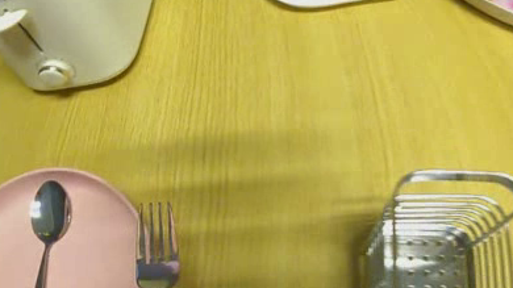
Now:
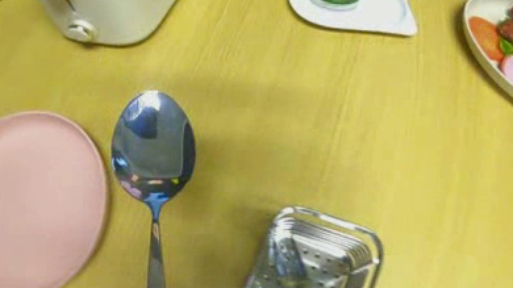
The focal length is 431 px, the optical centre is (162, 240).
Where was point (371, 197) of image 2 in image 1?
[448, 161]
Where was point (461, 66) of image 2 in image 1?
[455, 11]
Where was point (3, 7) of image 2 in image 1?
out of view
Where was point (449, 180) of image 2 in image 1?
[510, 122]
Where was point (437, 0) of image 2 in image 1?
out of view
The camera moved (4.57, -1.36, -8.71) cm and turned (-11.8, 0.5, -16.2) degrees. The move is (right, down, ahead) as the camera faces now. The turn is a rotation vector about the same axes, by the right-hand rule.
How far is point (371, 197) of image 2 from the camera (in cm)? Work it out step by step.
Same point in image 1: (448, 161)
Lens distortion: too large to triangulate
Depth ≈ 33.4 cm
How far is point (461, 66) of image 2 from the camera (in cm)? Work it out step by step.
Same point in image 1: (455, 11)
Lens distortion: too large to triangulate
Depth ≈ 33.0 cm
